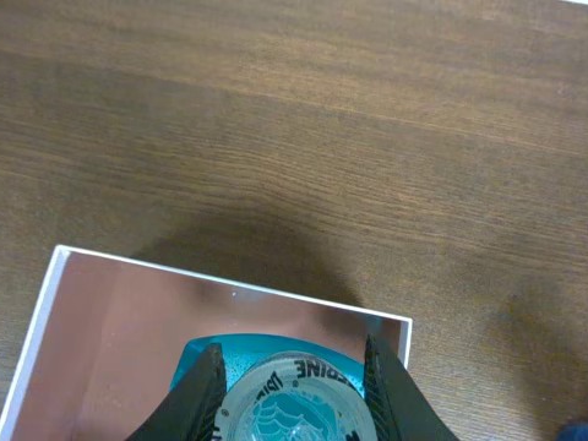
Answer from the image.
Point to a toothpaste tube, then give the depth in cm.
not in frame

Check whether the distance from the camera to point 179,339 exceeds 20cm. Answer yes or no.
yes

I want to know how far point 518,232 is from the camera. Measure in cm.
about 32.0cm

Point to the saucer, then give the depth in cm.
not in view

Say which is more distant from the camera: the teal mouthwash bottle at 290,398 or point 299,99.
point 299,99

